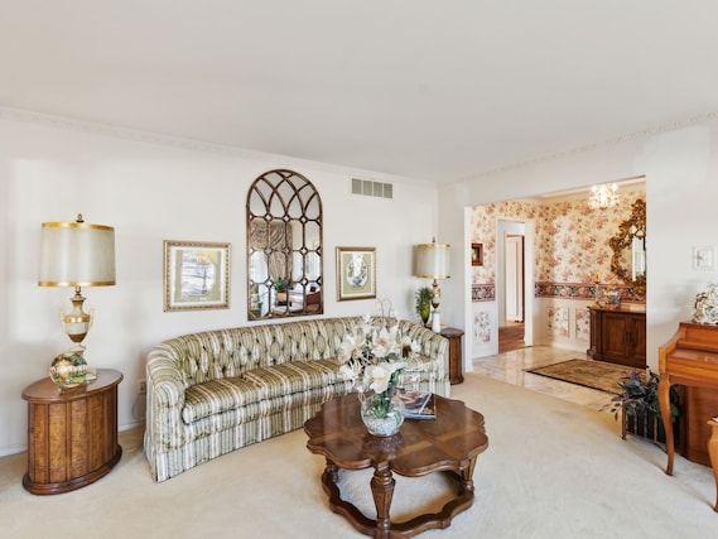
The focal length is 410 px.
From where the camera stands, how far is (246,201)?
13.4 ft

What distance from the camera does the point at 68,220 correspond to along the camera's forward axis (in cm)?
329

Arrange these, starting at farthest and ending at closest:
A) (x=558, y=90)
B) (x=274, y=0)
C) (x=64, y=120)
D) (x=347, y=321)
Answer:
(x=347, y=321) → (x=64, y=120) → (x=558, y=90) → (x=274, y=0)

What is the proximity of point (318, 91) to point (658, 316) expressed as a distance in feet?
10.5

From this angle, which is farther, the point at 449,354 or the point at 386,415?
the point at 449,354

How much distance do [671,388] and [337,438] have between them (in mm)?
2525

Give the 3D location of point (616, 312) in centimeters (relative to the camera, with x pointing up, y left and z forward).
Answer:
(-60, -362, 556)

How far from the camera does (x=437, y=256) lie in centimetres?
487

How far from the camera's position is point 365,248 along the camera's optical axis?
489cm

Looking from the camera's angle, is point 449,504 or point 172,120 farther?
point 172,120

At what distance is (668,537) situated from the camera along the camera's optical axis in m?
2.02

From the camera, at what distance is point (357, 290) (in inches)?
191

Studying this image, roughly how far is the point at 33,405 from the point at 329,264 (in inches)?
110

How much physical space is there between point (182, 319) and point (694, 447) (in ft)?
13.7

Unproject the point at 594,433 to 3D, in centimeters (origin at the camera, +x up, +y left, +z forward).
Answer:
(-135, -194, 327)

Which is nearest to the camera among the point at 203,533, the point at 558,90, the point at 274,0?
the point at 274,0

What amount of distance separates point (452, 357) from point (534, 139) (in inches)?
98.9

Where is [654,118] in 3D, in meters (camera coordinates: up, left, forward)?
(1.18, -2.30, 3.08)

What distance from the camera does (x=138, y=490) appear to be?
8.50 ft

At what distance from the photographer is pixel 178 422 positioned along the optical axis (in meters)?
2.75

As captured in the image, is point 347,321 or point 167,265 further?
point 347,321

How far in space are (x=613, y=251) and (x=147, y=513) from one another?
6464 millimetres

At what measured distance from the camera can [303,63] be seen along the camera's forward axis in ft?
7.70
